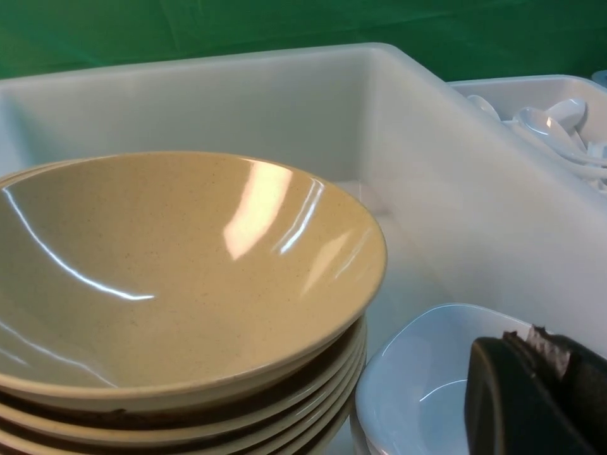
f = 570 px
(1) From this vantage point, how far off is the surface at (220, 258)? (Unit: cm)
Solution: 38.4 centimeters
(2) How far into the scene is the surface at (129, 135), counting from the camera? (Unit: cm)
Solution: 57.2 centimeters
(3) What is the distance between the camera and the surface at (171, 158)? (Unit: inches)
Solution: 15.5 inches
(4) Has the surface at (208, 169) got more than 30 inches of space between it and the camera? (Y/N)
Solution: N
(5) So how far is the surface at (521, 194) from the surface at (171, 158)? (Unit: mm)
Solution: 240 millimeters
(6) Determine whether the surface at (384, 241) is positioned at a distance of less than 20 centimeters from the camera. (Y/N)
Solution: N
